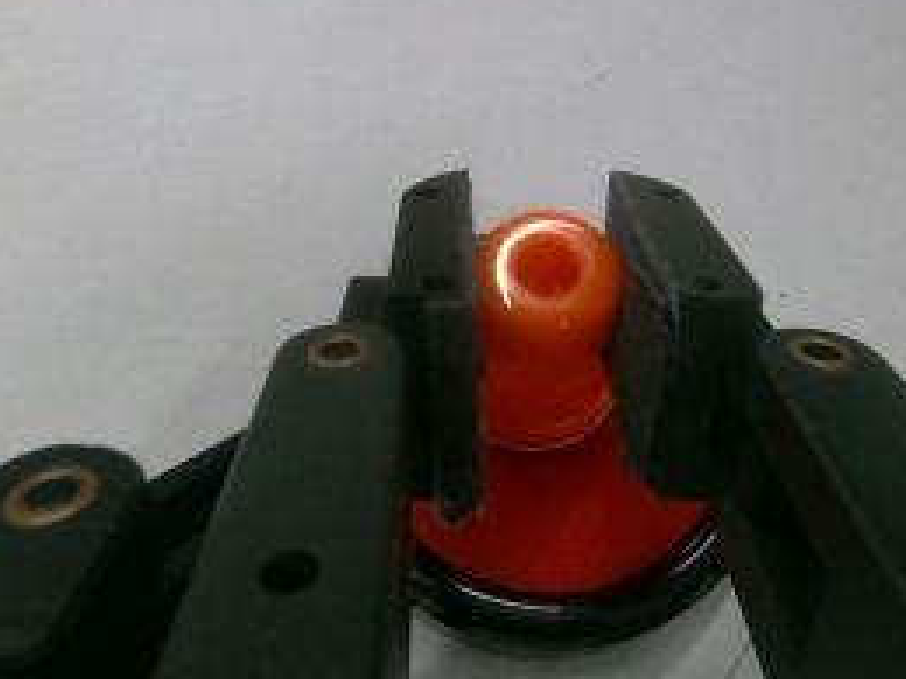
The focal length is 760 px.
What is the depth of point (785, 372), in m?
0.070
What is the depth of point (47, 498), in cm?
6.0
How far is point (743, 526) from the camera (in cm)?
7.5
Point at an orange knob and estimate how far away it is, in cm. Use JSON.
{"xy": [543, 260], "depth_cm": 9.9}
